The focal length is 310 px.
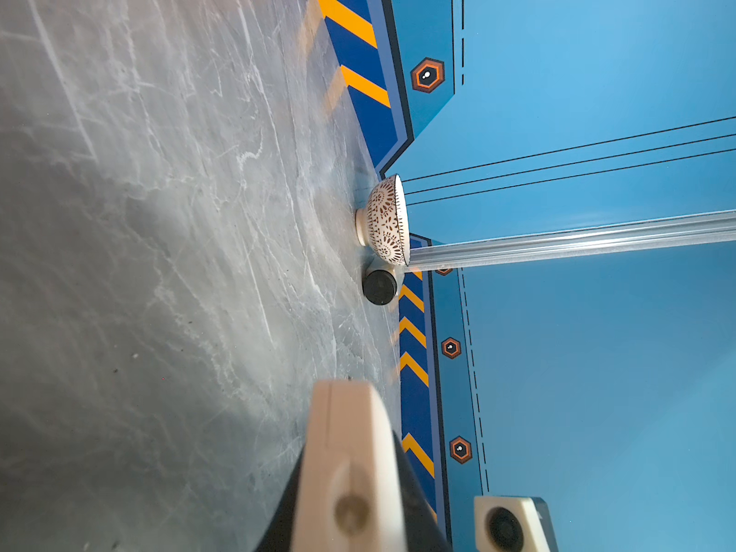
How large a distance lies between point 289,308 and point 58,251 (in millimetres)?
139

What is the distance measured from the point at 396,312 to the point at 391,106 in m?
0.359

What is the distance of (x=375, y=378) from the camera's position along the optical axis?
43.4 centimetres

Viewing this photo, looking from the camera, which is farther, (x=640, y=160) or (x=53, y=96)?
(x=640, y=160)

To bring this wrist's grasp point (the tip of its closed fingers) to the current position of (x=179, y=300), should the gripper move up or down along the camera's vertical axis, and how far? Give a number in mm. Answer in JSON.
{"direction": "up", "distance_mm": 40}

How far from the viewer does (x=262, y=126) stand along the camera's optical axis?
20.3 cm

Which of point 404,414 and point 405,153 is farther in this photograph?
point 404,414

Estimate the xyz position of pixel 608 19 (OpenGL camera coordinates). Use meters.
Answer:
(0.271, 0.272, -0.359)

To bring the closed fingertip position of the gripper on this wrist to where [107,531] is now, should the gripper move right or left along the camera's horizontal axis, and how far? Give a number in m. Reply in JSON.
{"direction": "left", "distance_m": 0.077}

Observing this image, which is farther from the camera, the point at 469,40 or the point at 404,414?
the point at 404,414

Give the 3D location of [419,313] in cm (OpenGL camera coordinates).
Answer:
(12.6, -8.8, -78.9)

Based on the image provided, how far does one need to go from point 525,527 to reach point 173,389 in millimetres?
204

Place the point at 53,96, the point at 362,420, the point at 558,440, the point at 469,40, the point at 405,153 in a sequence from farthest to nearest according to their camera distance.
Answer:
the point at 558,440, the point at 405,153, the point at 469,40, the point at 53,96, the point at 362,420

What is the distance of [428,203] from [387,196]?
312 millimetres

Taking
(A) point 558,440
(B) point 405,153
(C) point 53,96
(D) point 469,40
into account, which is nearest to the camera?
(C) point 53,96

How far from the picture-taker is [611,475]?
0.585 metres

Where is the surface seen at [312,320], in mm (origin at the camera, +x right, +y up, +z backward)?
(-47, -34, -255)

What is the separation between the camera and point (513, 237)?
0.766 m

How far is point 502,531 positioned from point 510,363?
0.552 metres

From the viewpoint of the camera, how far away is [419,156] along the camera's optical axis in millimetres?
542

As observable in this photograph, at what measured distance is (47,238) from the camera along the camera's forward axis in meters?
0.085

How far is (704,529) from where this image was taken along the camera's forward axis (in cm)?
53.3

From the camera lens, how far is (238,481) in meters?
0.155

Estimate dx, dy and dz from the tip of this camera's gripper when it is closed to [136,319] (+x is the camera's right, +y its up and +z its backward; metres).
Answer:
(-0.080, 0.034, -0.015)

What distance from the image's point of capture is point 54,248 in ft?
0.283

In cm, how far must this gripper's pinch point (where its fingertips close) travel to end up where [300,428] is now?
14.4

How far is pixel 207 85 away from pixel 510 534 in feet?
0.954
